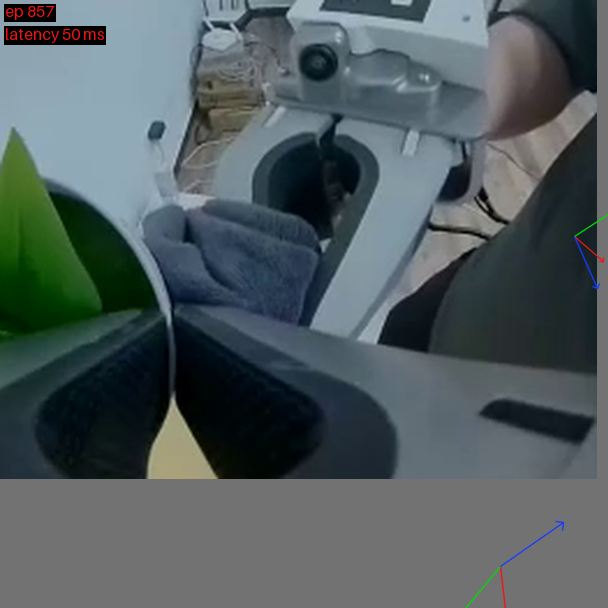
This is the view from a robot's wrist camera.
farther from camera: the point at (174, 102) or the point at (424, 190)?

The point at (174, 102)

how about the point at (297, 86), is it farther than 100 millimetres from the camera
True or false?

True

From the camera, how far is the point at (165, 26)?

1143 millimetres

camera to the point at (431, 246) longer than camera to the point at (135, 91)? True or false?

True

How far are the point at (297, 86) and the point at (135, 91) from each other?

1038 millimetres

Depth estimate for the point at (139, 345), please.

91 millimetres

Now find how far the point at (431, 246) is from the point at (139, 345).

1488 millimetres

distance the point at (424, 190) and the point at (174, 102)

1460 millimetres

